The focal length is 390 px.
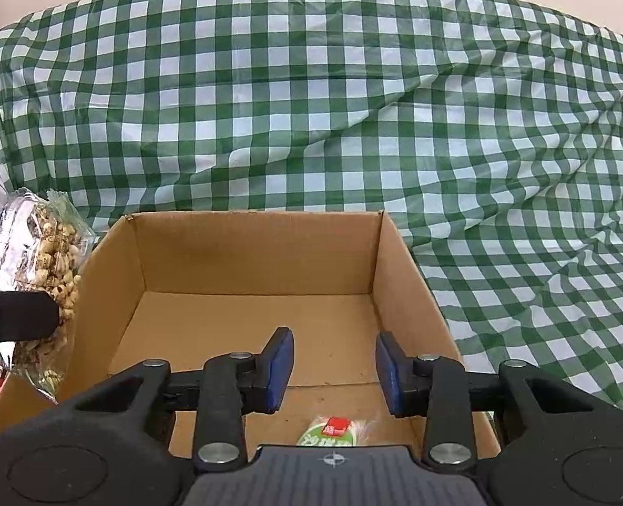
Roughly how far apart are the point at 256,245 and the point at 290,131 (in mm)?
264

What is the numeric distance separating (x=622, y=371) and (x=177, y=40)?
2.671 ft

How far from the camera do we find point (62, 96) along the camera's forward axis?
1.736ft

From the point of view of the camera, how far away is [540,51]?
594mm

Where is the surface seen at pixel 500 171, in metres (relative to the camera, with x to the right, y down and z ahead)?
(0.315, -0.138, 0.595)

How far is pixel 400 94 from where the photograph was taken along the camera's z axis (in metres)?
0.602

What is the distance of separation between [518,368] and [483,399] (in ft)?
0.039

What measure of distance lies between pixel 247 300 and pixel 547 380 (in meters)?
0.392

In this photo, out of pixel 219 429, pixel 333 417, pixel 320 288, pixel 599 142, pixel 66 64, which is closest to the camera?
pixel 219 429

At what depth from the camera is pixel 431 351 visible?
0.258 metres

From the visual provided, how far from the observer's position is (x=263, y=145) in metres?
0.600

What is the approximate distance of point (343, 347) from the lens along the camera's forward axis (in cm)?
38.1

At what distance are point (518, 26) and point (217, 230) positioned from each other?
0.668m

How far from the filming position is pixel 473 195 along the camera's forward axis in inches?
23.29

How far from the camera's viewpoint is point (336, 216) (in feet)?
1.316

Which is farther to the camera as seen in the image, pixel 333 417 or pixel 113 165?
pixel 113 165

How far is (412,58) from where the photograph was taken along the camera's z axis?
59.4 centimetres

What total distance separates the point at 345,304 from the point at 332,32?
44.7 cm

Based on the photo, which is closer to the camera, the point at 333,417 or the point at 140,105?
the point at 333,417

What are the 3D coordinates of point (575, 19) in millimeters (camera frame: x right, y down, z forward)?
(566, -512, 596)

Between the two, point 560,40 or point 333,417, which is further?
point 560,40

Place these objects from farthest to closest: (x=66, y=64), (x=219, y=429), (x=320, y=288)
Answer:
(x=66, y=64)
(x=320, y=288)
(x=219, y=429)

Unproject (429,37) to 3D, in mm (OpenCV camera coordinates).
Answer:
(200, -377, 589)
